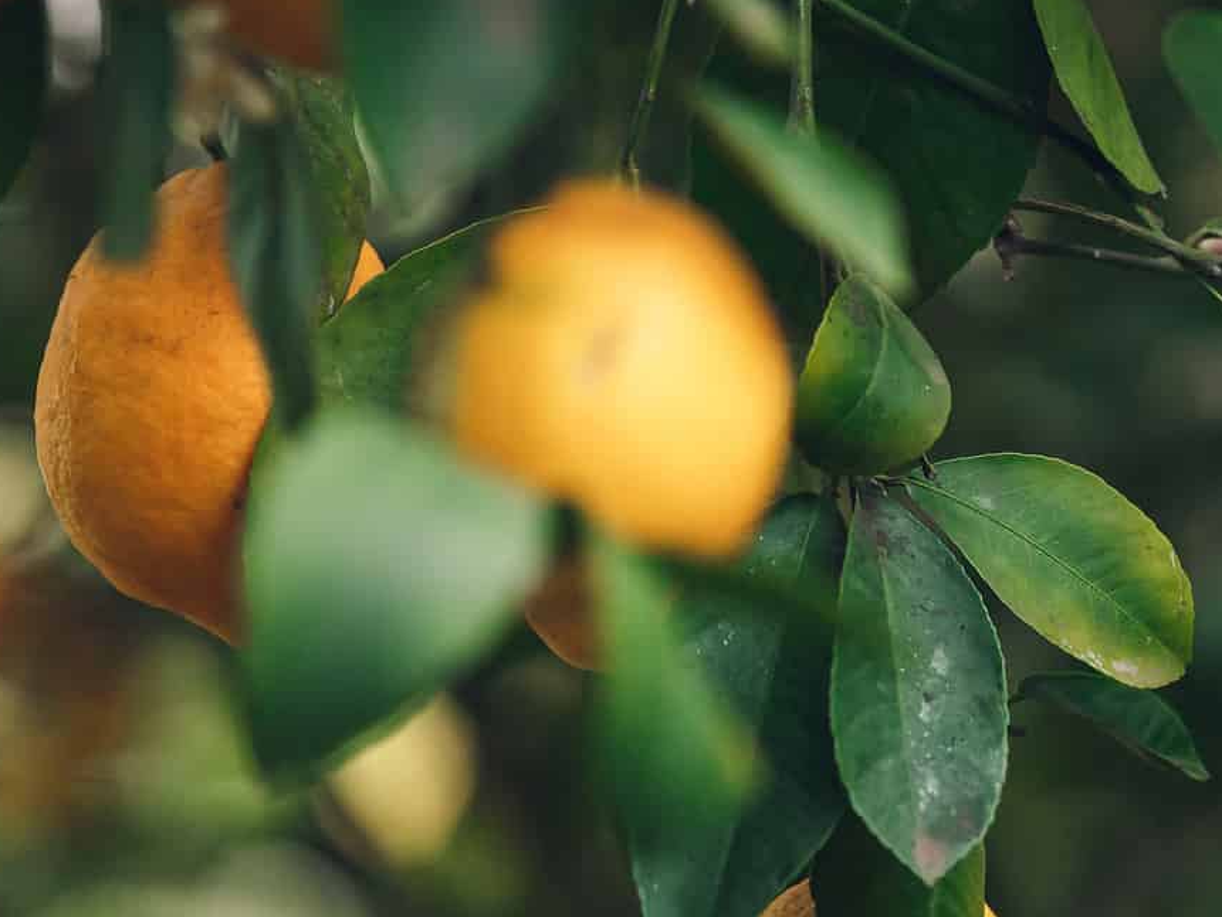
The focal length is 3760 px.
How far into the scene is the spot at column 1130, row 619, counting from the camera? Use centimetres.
That's 70.0 centimeters.

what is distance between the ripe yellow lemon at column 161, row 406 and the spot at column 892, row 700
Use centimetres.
Somewhere around 14.8 centimeters.

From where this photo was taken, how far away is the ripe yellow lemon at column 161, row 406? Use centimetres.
Close to 68.8 centimeters.

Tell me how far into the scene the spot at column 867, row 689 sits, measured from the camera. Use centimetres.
That's 65.2 centimeters.

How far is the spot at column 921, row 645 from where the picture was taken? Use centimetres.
67.0 centimeters or so.

